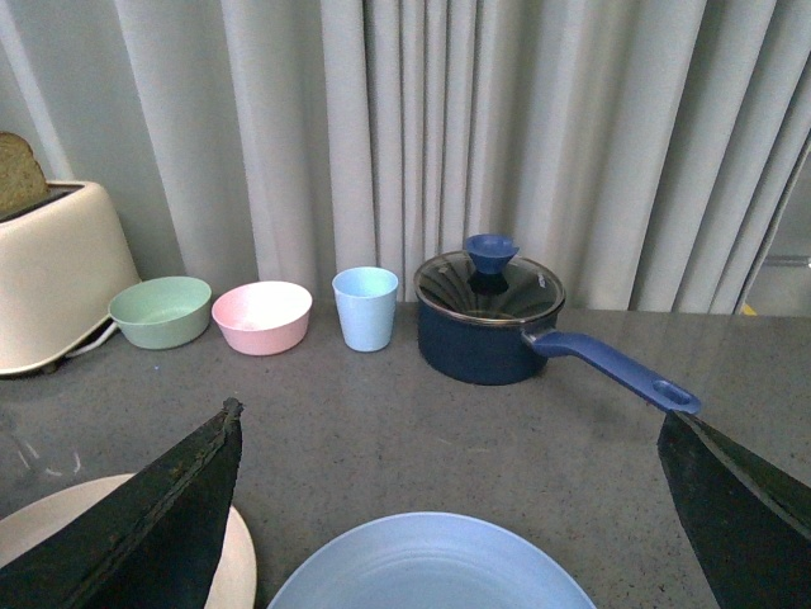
Input: From the camera's angle, does the cream toaster head right if it's pushed away from the long blue handle?
Output: no
Input: If you cropped inward from the left edge of this photo, which would be cut off first, the long blue handle or the cream toaster?
Output: the cream toaster
Input: With y measured upward from the image's bottom edge, is the y of the long blue handle greater than the y of the cream toaster?
Output: no
